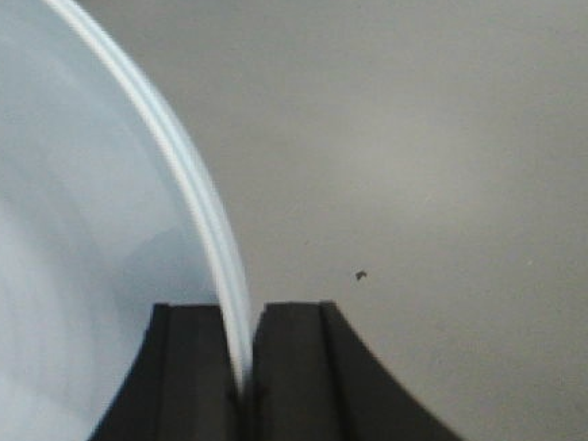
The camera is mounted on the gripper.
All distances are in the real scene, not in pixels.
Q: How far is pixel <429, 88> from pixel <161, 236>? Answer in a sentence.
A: Pixel <429, 88> and pixel <161, 236> are 155 cm apart.
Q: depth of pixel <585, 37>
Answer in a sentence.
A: From the lens, pixel <585, 37> is about 170 cm away.
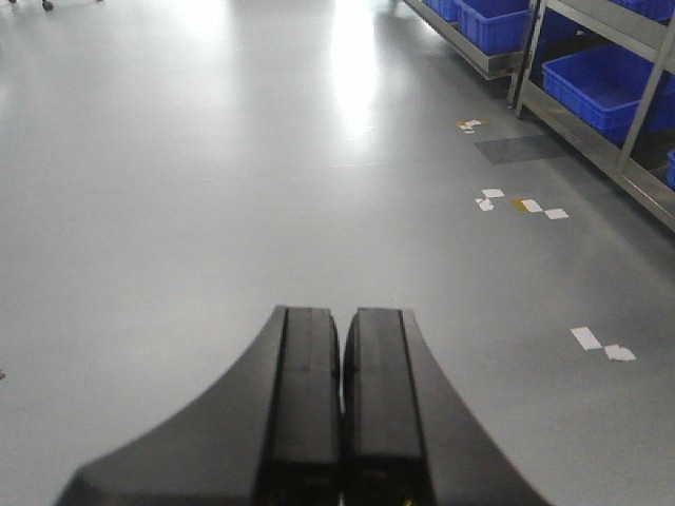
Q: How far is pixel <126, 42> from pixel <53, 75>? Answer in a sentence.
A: Pixel <126, 42> and pixel <53, 75> are 57 cm apart.
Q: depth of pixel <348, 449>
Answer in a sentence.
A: From the lens, pixel <348, 449> is about 9 cm away.
